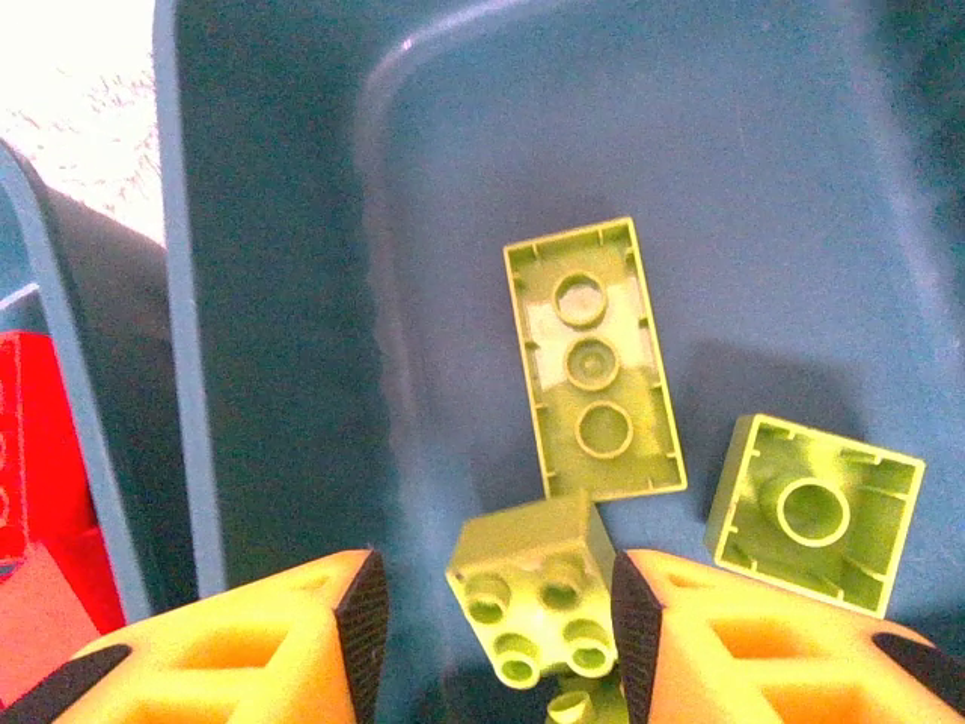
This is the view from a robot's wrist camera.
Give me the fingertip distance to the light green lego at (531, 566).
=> Approximately 2.3 cm.
